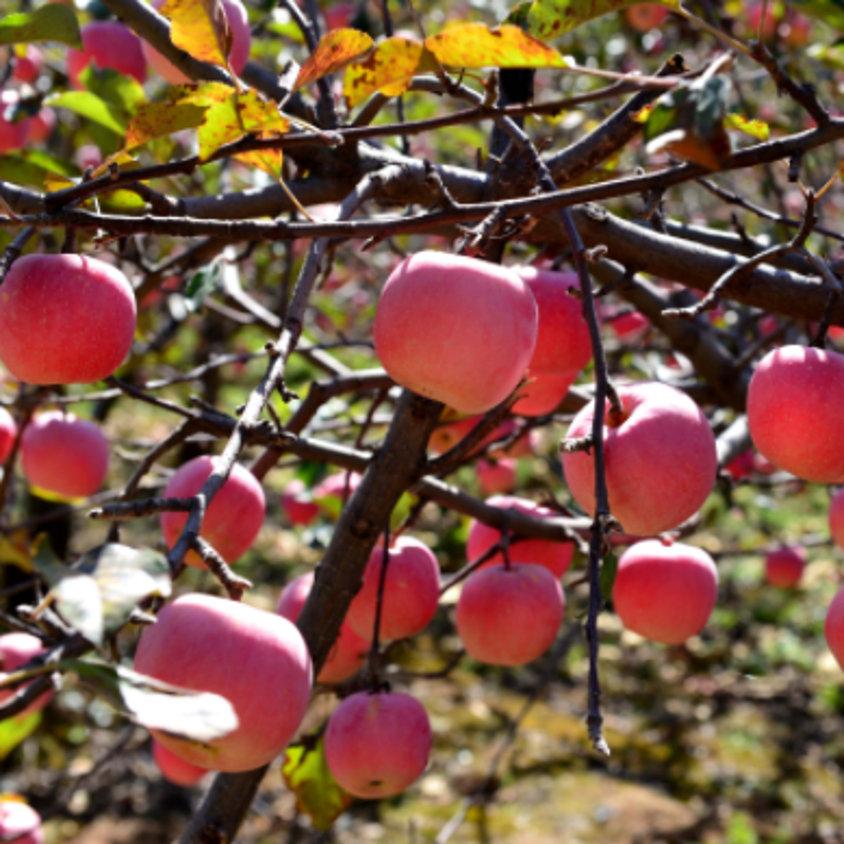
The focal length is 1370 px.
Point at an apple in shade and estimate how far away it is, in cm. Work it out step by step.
Location: (233, 675)
Edge pixels: (172, 602), (285, 747)
Span in the image = √((285 − 172)² + (747 − 602)²) = 184 px
True span ≈ 8.8 cm
Distance from the camera = focal length × true span ÷ span in the image = 1370 × 8.8 ÷ 184 = 65.5 cm
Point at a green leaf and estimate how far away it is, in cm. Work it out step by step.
Location: (159, 701)
Edge pixels: (61, 665), (233, 730)
Span in the image = √((233 − 61)² + (730 − 665)²) = 184 px
True span ≈ 6.9 cm
Distance from the camera = focal length × true span ÷ span in the image = 1370 × 6.9 ÷ 184 = 51.4 cm
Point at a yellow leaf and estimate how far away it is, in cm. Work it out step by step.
Location: (491, 48)
Edge pixels: (428, 42), (565, 59)
Span in the image = √((565 − 428)² + (59 − 42)²) = 138 px
True span ≈ 6.5 cm
Distance from the camera = focal length × true span ÷ span in the image = 1370 × 6.5 ÷ 138 = 64.5 cm
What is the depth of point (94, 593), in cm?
53.2
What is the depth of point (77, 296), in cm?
76.2
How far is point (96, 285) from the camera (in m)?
0.770
